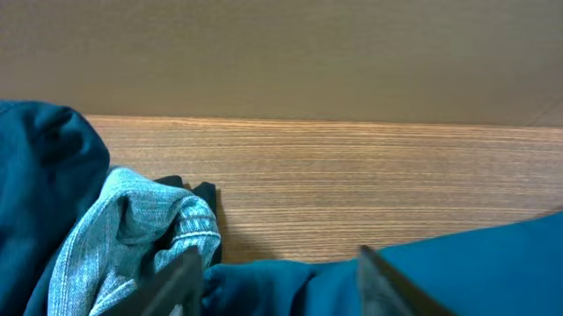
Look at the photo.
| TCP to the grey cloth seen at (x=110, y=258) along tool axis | 1.0 cm |
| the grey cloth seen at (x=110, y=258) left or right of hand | left |
